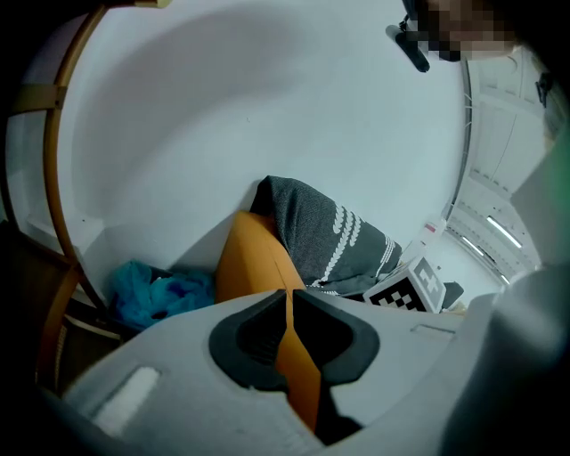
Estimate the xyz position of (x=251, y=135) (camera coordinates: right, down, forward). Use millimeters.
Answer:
(-69, -186, 246)

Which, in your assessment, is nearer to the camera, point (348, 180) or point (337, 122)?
point (337, 122)

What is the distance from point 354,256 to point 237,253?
47.3 centimetres

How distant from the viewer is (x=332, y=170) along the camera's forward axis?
36.3 centimetres

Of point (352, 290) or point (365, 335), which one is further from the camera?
point (352, 290)

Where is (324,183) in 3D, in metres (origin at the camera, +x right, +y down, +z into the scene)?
(0.117, -0.122, 0.378)

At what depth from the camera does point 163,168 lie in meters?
0.20

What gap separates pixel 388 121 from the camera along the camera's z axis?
13.11 inches

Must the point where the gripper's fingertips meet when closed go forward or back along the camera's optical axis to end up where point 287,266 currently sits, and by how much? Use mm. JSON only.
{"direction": "forward", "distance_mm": 100}

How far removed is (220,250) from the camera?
37.0 cm

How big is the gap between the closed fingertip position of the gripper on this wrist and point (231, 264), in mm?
187

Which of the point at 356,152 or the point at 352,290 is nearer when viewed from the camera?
the point at 356,152

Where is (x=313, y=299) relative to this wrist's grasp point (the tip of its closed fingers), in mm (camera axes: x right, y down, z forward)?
(12, -2, -24)

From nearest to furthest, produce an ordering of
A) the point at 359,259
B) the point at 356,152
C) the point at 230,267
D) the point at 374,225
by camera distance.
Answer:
the point at 230,267 → the point at 356,152 → the point at 359,259 → the point at 374,225

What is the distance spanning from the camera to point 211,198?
0.28 meters

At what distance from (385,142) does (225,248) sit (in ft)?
2.08

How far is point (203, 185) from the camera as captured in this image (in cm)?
26.0

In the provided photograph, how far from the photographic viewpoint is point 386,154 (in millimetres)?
408

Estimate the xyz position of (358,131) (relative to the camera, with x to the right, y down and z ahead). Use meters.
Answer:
(0.218, -0.279, 0.322)

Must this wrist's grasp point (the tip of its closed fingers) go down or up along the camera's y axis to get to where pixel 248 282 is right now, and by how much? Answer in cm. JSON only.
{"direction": "down", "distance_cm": 2.4}

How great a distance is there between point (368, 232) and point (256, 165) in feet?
1.73

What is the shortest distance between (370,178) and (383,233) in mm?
453

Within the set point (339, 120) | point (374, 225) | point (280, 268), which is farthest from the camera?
point (374, 225)

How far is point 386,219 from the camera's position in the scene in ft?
2.15

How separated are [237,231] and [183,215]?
147 millimetres

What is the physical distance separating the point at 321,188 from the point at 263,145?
202 mm

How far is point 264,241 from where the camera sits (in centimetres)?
23.3
